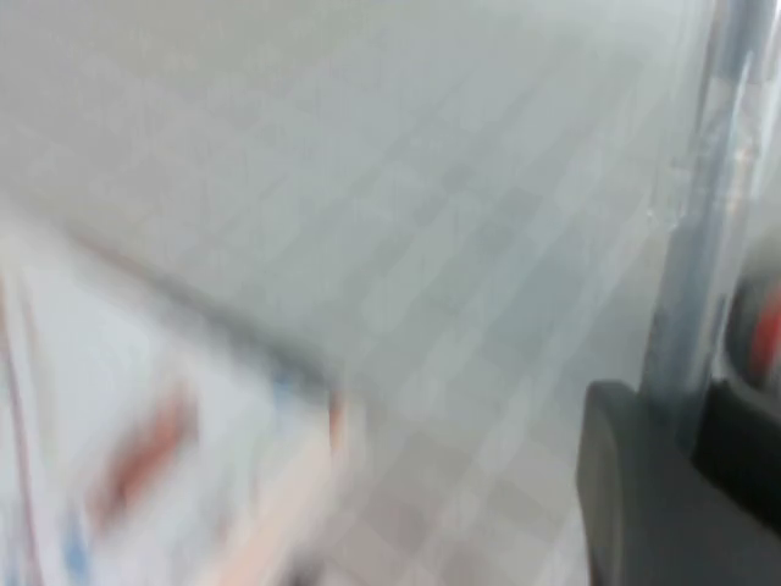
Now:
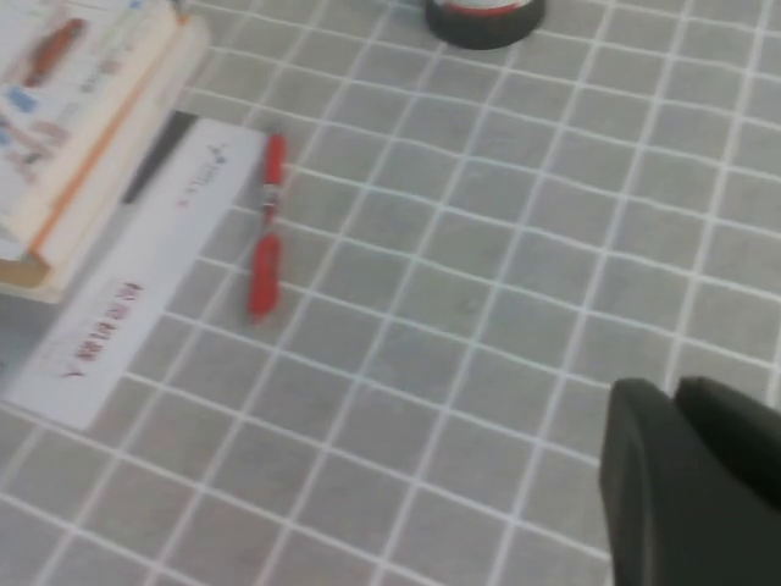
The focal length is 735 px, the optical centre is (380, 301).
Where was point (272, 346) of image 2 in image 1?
out of view
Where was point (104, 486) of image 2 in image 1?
out of view
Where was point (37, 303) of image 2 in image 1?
out of view
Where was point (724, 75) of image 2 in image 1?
out of view
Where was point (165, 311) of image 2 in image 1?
out of view
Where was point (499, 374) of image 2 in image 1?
out of view
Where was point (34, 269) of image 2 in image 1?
out of view
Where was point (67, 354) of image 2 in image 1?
out of view
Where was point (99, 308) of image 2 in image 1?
out of view
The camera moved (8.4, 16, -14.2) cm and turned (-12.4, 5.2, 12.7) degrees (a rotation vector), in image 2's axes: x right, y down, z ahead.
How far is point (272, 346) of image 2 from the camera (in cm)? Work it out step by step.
In image 1: out of view, so can't triangulate
Estimated depth ≈ 39.8 cm
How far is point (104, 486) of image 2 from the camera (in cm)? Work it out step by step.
In image 1: out of view, so can't triangulate
Estimated depth ≈ 36.7 cm
